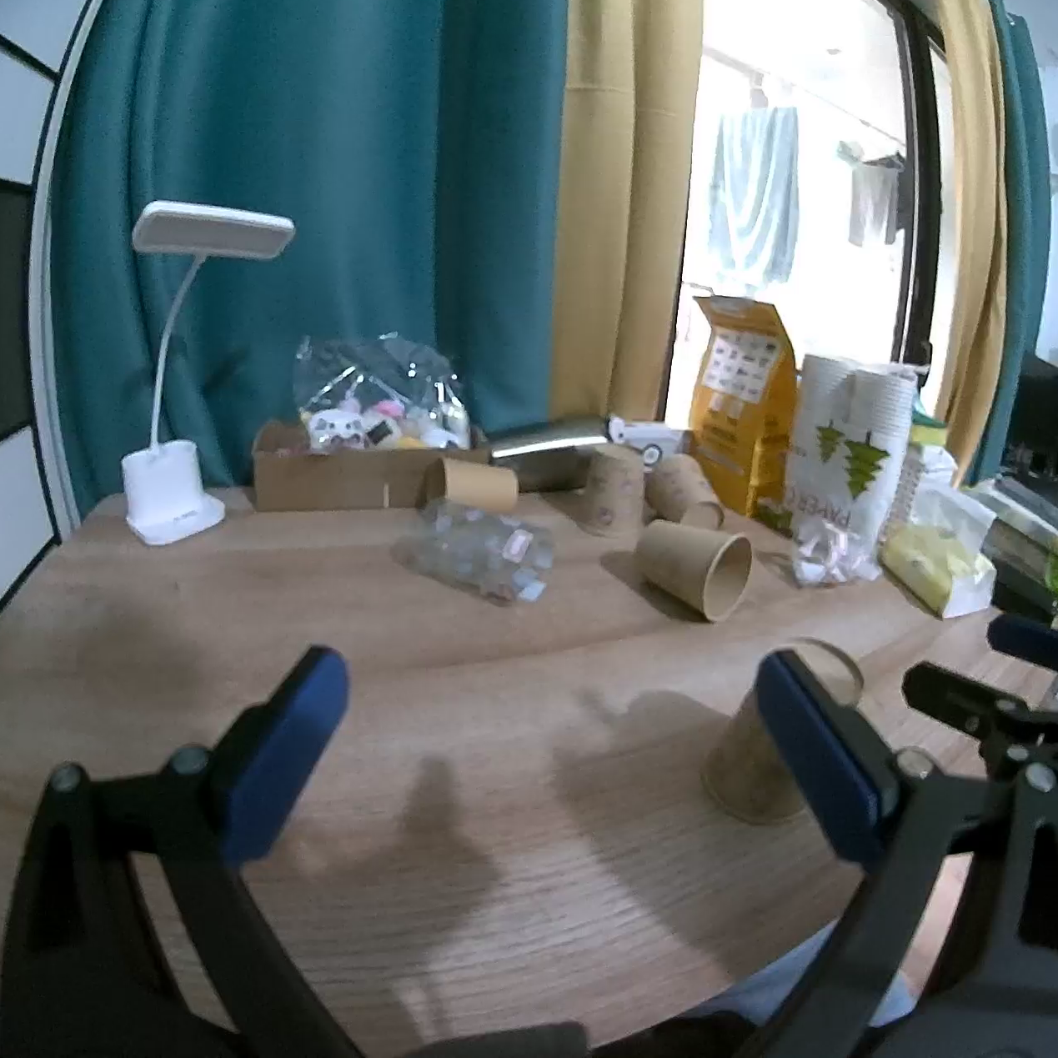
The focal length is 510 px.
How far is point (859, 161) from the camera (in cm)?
149.6
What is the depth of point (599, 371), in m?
0.63
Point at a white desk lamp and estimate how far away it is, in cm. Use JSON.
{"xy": [169, 506], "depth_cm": 41.8}
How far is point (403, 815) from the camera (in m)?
0.21
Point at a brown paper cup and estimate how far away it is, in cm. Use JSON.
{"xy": [702, 566], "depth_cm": 37.7}
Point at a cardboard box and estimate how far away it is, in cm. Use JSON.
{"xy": [294, 480], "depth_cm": 48.7}
